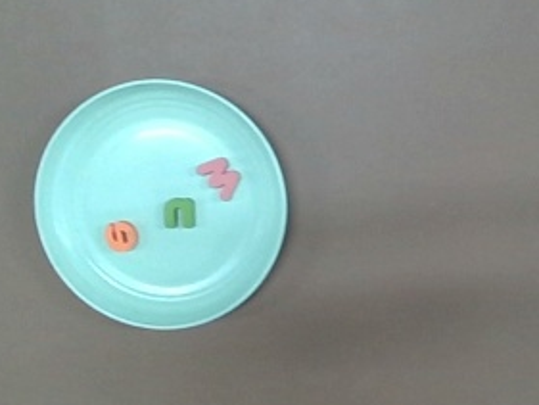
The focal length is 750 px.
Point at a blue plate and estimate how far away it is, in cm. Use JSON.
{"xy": [160, 192], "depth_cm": 60.1}
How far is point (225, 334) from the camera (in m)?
0.62
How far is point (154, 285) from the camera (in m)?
0.61
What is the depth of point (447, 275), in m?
0.60
